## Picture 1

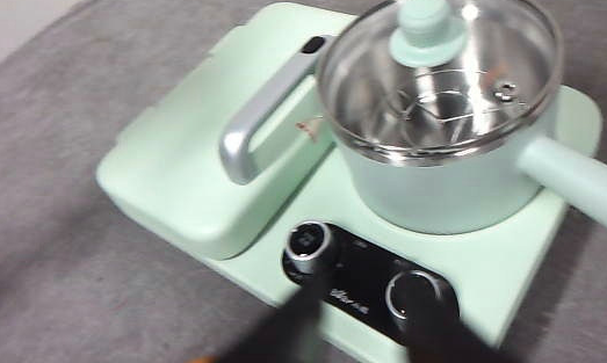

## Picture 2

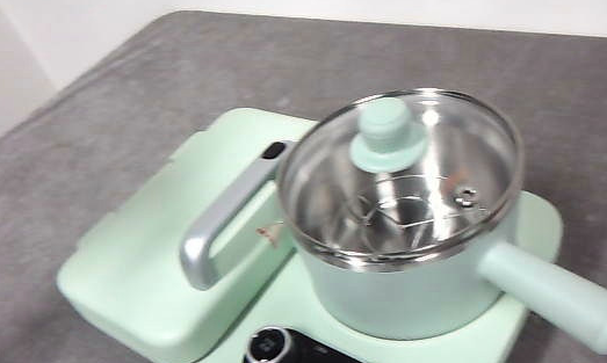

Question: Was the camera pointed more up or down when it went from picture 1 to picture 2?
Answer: up

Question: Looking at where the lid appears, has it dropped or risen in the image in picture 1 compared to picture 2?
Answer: risen

